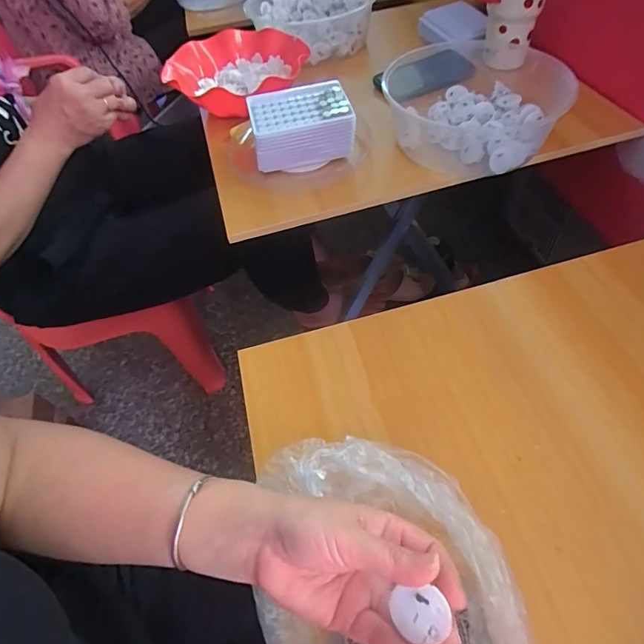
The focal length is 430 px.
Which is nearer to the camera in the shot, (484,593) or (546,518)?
(484,593)

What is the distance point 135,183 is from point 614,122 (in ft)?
2.500

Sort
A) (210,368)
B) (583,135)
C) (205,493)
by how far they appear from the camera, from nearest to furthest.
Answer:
(205,493) → (583,135) → (210,368)

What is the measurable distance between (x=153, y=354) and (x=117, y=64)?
0.894 metres

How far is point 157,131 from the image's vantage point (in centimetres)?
83.8

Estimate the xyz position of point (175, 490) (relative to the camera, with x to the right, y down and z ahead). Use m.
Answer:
(-0.096, 0.110, 0.296)

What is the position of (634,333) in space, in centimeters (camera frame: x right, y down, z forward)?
(33.0, 1.1, 44.8)

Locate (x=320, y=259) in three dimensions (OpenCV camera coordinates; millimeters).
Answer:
(-5, -164, 1114)

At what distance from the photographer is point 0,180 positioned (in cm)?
63.5

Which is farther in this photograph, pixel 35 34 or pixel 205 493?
pixel 35 34

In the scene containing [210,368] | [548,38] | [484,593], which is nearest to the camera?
[484,593]

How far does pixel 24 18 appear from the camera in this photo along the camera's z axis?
1364 mm

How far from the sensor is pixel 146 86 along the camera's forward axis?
51.45 inches

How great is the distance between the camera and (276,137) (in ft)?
1.792

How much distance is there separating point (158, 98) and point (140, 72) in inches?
3.21

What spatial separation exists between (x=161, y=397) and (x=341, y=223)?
68.4cm

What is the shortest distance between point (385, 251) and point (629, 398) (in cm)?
53.0

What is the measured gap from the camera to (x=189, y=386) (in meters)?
1.049

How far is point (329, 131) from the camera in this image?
55.6cm

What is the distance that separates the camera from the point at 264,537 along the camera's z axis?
274 millimetres

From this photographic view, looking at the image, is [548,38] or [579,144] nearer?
[579,144]

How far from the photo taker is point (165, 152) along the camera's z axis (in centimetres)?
77.8

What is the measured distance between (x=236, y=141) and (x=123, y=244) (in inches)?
9.13
